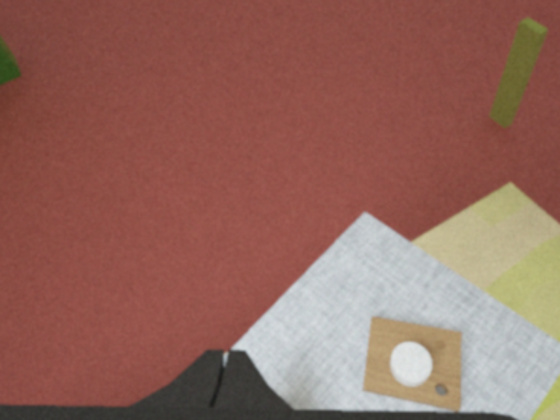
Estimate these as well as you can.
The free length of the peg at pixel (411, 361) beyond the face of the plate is 1.8 centimeters.
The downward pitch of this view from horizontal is 56 deg.
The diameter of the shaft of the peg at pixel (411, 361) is 4.1 centimeters.
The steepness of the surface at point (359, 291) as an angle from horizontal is 0 deg.
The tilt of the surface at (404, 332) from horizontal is 0 deg.
